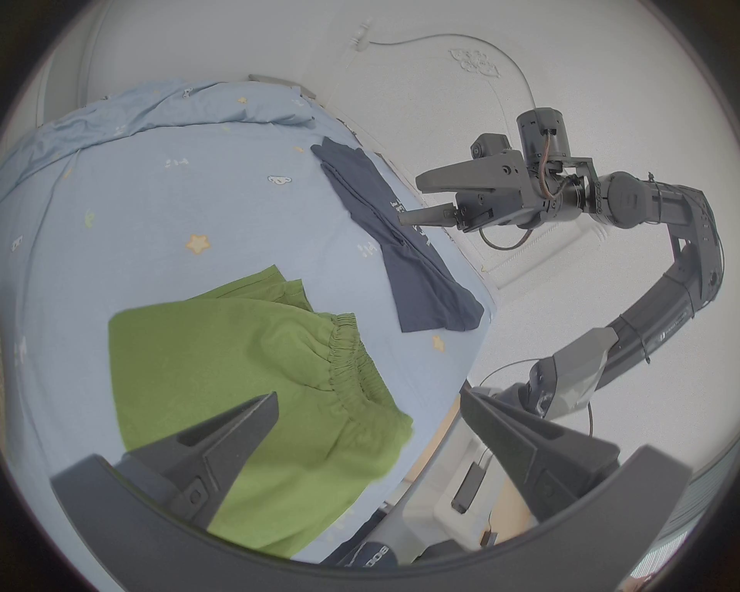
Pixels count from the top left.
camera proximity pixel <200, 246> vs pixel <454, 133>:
pixel <200, 246>
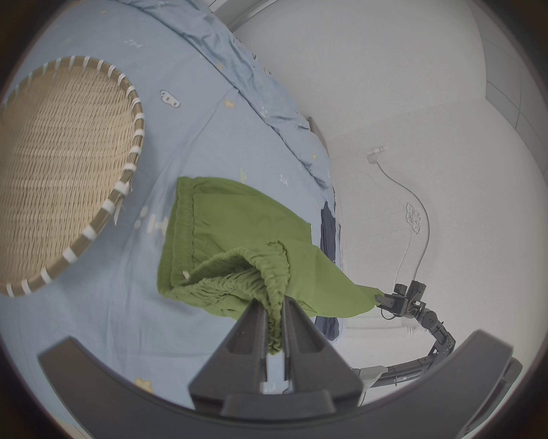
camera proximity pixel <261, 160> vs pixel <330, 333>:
pixel <261, 160>
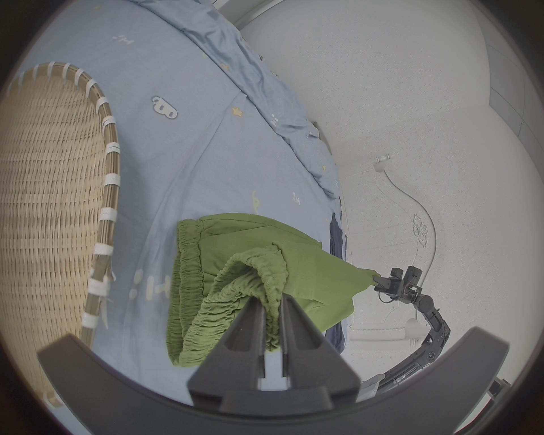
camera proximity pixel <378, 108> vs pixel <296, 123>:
pixel <296, 123>
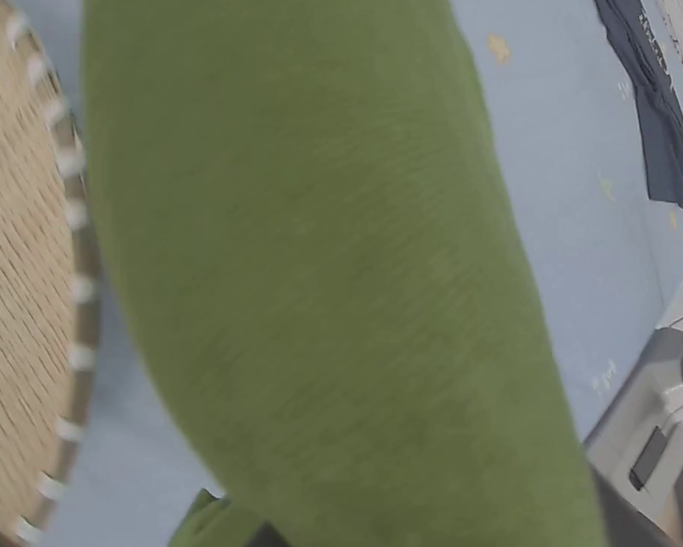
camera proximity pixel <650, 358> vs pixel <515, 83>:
pixel <515, 83>
